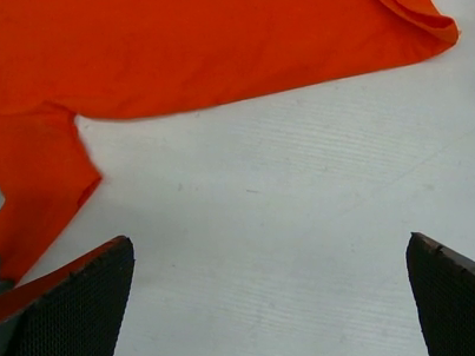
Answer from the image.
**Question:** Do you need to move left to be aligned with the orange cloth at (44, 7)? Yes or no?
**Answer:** Yes

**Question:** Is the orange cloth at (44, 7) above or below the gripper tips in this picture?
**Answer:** Above

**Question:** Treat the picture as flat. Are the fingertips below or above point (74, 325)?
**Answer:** Above

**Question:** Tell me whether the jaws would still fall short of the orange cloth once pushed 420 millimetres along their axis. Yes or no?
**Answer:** No

